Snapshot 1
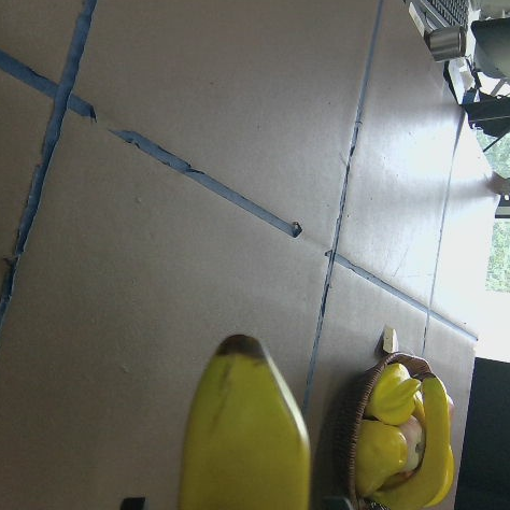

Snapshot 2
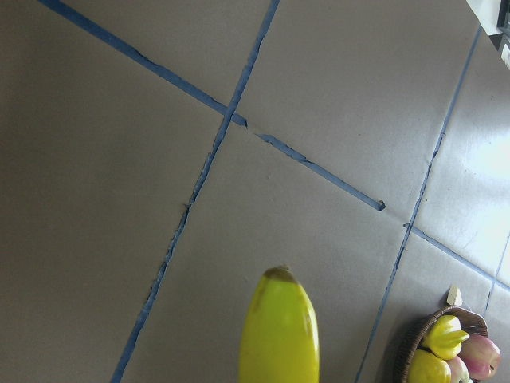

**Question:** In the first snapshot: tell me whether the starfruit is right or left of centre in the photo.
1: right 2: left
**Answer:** 1

